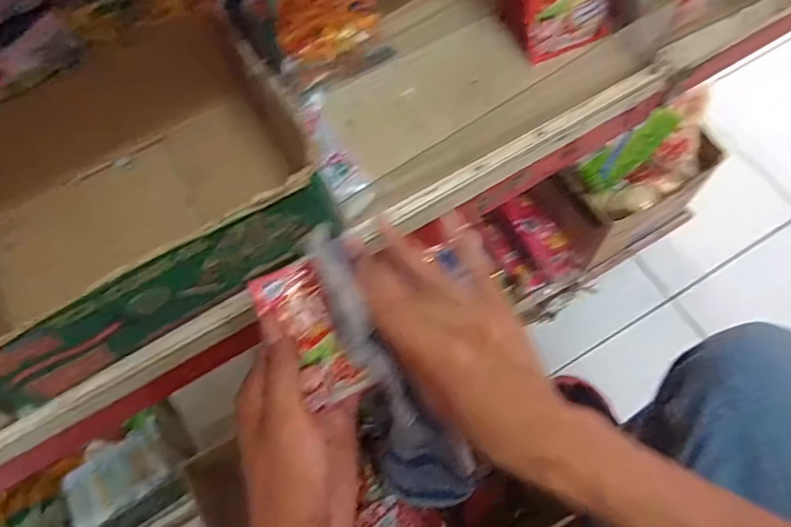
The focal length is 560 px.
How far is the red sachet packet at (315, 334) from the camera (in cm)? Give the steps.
Edge pixels: (274, 271), (338, 404)
True size ≈ 8.8 cm
Size in the image = sqrt((338 - 274)^2 + (404 - 271)^2) = 148 px
Depth = focal length * true size / size in the image = 560 * 8.8 / 148 = 33.3 cm
